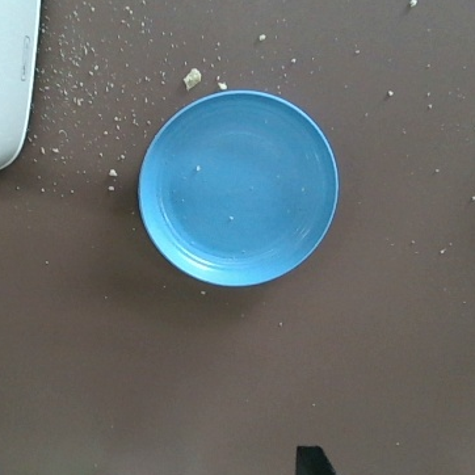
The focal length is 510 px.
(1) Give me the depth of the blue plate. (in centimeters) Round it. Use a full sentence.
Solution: The depth of the blue plate is 52cm.
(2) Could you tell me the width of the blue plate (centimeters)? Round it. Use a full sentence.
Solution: The blue plate is roughly 20cm across.
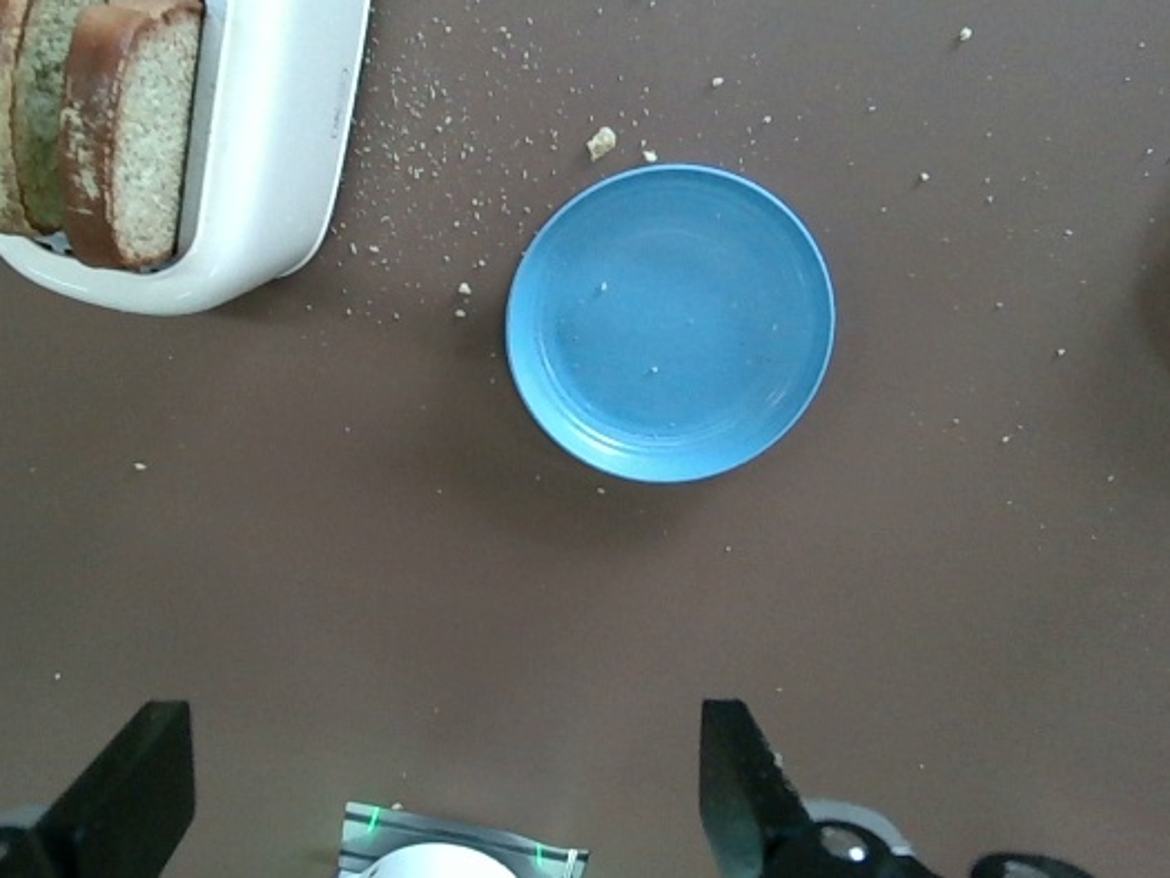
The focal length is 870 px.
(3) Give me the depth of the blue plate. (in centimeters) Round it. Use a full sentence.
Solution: The depth of the blue plate is 53cm.
